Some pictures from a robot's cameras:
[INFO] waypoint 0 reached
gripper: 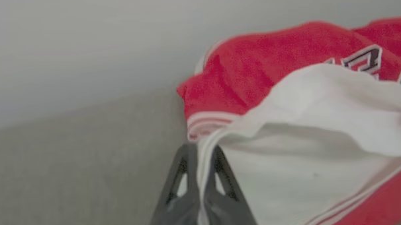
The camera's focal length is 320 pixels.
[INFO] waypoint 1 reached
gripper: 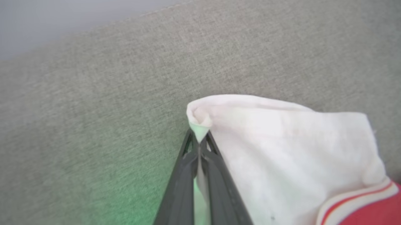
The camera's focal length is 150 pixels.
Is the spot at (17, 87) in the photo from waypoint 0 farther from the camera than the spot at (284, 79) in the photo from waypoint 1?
Yes.

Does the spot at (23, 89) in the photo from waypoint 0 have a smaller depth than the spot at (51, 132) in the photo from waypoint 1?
No.

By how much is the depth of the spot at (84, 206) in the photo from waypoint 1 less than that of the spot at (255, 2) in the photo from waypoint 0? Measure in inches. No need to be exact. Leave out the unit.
13

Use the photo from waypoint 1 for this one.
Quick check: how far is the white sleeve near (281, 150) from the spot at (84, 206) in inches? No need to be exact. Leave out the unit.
5

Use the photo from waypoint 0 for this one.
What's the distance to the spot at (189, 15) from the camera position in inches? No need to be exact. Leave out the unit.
17

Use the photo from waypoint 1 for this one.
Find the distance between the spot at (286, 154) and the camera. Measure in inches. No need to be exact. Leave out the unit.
4

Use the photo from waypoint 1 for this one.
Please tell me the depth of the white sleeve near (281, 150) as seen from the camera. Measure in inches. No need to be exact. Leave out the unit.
4

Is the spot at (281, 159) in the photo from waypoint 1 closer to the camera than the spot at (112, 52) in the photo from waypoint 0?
Yes.

